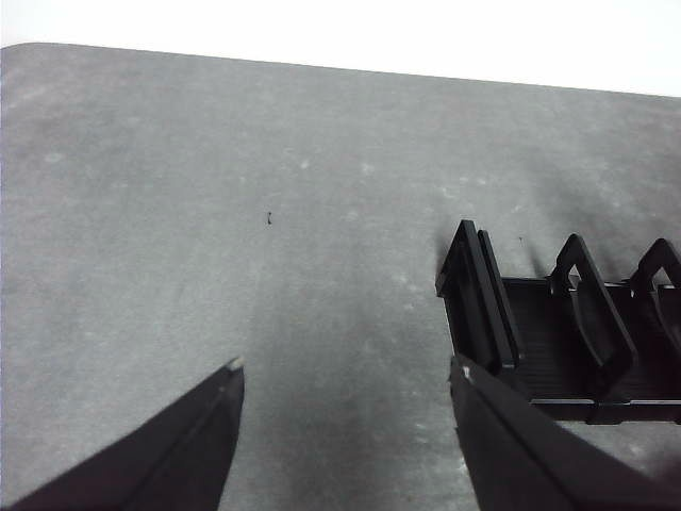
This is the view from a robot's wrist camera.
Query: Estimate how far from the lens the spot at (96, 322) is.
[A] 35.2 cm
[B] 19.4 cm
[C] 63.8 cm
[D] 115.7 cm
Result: A
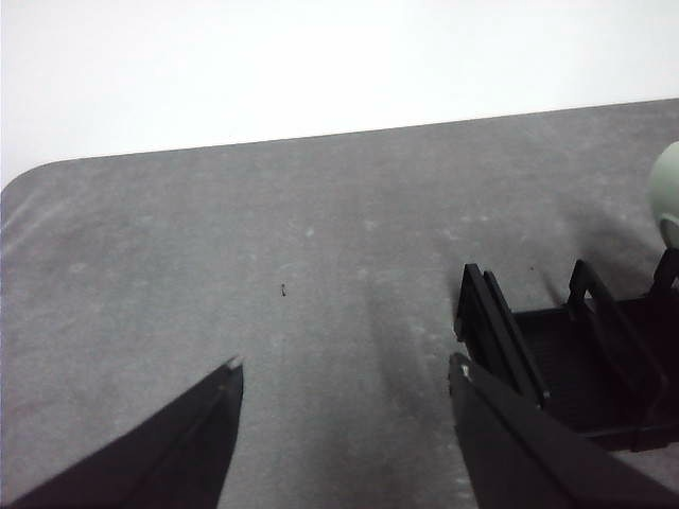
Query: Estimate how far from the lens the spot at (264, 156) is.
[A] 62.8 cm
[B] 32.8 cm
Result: A
